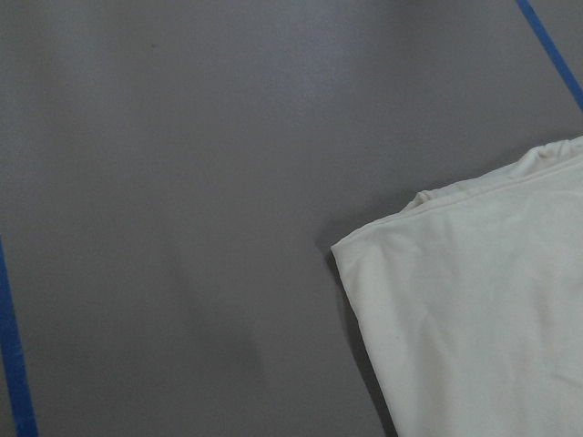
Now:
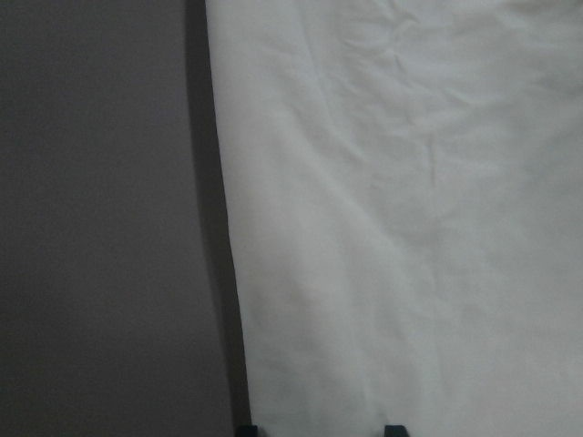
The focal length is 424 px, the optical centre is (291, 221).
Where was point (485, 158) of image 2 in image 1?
out of view
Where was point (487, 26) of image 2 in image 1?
out of view
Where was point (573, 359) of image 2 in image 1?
out of view
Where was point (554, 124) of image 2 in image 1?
out of view
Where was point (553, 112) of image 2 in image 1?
out of view
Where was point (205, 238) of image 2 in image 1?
out of view
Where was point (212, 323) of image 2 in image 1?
out of view
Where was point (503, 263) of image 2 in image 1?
out of view
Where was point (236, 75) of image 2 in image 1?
out of view
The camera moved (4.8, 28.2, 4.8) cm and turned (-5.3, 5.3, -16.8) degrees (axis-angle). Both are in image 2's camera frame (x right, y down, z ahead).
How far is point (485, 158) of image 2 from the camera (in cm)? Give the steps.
Match in image 1: out of view, so can't triangulate
Estimated depth: about 20.2 cm
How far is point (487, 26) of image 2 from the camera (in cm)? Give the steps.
Match in image 1: out of view, so can't triangulate
Estimated depth: about 21.3 cm
